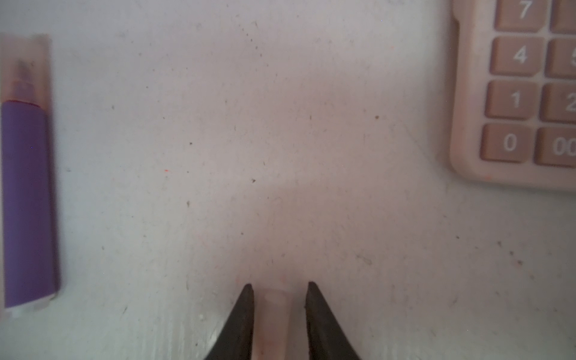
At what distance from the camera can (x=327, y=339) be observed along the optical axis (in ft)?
0.202

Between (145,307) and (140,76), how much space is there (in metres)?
0.115

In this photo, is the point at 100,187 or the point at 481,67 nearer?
the point at 481,67

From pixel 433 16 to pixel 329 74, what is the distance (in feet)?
0.198

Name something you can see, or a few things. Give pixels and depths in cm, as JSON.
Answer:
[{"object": "pen cap", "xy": [274, 311], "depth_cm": 9.8}]

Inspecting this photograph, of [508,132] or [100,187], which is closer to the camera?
[508,132]

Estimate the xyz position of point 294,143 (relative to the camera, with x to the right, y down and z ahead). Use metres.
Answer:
(0.009, -0.017, 0.104)

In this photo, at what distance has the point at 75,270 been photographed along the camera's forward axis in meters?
0.104

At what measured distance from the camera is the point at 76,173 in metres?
0.109

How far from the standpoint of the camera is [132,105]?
11.1 centimetres

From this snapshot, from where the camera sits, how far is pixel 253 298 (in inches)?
3.91

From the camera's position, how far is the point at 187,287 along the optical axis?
0.101 metres

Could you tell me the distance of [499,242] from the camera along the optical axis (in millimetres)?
94

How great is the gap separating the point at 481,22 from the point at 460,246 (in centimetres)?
9.2

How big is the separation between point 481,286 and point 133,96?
0.644 feet

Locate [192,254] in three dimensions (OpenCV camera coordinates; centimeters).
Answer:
(-4.2, 3.6, 10.2)

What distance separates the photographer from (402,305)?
0.311 feet
